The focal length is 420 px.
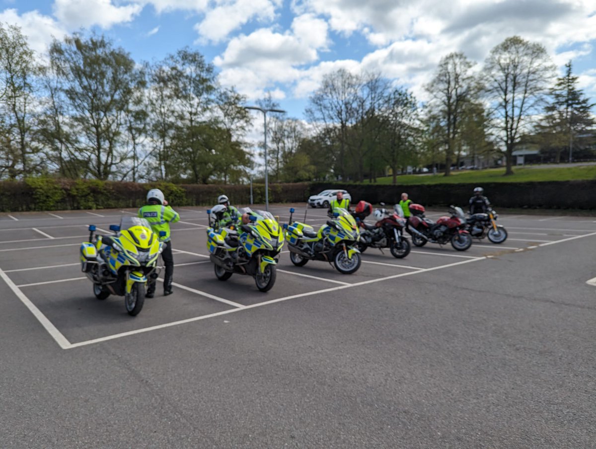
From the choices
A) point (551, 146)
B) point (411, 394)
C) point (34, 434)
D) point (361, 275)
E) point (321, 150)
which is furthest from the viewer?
point (321, 150)

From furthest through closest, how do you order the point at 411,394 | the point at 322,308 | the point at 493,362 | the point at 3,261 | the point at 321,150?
the point at 321,150 > the point at 3,261 > the point at 322,308 > the point at 493,362 > the point at 411,394

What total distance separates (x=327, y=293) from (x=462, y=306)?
6.73ft

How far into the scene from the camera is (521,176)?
4409cm

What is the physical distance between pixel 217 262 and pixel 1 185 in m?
25.8

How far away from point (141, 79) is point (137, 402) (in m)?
39.5

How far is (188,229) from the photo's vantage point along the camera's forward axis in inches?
737

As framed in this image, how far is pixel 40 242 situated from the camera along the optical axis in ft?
46.0

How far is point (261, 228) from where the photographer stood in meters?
7.13

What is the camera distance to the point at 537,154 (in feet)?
254

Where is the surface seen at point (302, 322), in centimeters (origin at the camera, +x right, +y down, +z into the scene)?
(5, 124, 534)

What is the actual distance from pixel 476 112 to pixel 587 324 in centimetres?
4295

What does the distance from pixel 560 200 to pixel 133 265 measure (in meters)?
27.6

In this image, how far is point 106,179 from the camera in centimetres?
3669

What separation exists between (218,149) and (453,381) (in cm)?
3989

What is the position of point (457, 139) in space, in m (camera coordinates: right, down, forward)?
(16.99, -9.09, 45.16)

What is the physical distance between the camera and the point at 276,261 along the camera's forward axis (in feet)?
23.3

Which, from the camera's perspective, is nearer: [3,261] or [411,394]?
[411,394]

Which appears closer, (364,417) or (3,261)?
(364,417)

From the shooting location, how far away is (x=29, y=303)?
20.9 feet

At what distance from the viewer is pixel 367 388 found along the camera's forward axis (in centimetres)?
352

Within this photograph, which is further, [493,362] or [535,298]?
[535,298]

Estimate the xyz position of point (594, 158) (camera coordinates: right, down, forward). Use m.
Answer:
(46.66, -10.42, 66.50)
